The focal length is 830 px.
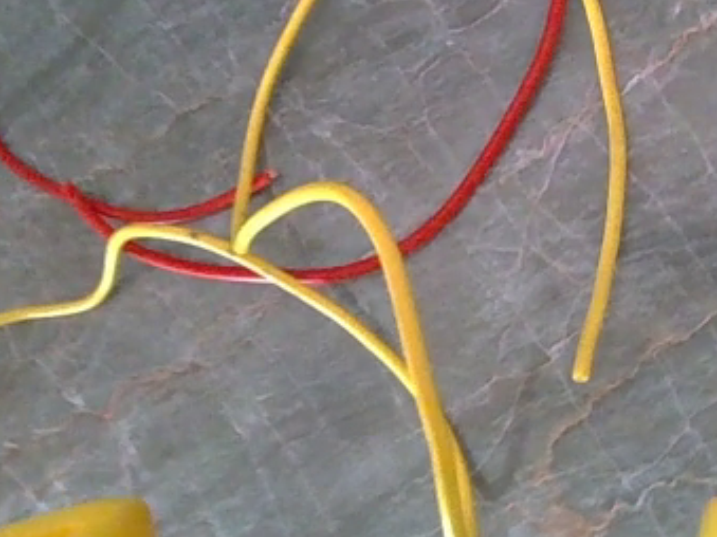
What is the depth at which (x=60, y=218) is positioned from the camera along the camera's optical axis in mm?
222

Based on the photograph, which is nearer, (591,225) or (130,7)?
(591,225)

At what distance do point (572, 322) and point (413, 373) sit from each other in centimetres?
3.5

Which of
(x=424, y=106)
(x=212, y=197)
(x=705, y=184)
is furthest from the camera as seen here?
(x=212, y=197)

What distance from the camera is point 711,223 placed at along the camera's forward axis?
0.16 m

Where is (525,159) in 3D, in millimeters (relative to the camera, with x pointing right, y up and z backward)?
(36, 23, -174)

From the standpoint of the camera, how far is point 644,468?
6.48 inches

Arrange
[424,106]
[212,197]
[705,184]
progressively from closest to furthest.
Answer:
1. [705,184]
2. [424,106]
3. [212,197]

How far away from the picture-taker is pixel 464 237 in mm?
179

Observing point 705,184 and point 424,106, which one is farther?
point 424,106

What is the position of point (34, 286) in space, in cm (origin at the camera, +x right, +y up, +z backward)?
(-8.5, -0.4, -22.5)

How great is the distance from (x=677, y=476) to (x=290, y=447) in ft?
0.28

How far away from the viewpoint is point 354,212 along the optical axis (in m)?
0.18

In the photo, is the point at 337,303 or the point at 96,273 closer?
the point at 337,303

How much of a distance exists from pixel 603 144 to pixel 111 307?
0.420ft

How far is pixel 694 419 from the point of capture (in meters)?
0.16

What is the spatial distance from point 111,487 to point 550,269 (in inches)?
4.87

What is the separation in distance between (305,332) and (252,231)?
26mm

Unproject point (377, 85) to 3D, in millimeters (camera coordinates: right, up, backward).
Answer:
(4, 42, -187)

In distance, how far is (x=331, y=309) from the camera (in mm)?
184

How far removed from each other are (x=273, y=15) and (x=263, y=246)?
55mm

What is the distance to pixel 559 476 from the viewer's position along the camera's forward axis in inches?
6.75

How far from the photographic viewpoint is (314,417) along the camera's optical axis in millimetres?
193
